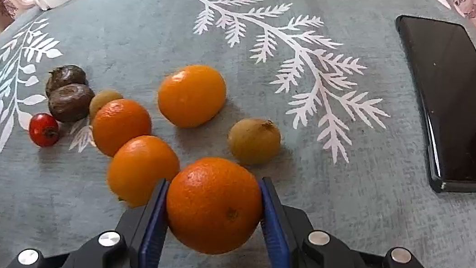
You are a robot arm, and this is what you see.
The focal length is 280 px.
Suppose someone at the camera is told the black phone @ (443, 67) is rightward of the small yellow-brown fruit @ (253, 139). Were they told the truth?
yes
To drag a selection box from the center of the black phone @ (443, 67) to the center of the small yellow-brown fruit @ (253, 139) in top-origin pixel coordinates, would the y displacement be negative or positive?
positive
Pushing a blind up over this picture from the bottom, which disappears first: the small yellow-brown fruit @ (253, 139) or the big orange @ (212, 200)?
the big orange
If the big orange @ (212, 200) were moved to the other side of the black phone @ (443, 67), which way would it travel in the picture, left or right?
right
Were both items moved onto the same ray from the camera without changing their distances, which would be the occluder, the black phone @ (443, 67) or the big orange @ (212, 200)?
the big orange
